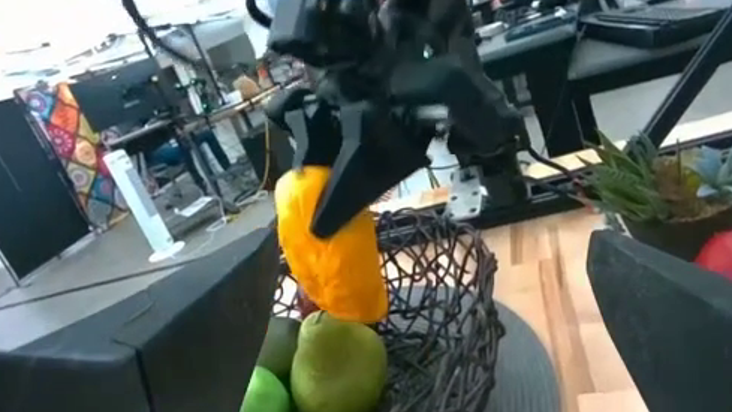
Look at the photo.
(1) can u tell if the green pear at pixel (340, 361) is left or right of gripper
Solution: It's left for the green pear at pixel (340, 361).
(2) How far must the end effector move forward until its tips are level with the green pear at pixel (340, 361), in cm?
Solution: Close to 19.1 cm.
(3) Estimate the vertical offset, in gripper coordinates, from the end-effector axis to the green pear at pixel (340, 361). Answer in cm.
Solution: Shift 20.5 cm down.
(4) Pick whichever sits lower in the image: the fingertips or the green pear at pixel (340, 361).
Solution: The green pear at pixel (340, 361) is lower in the image.
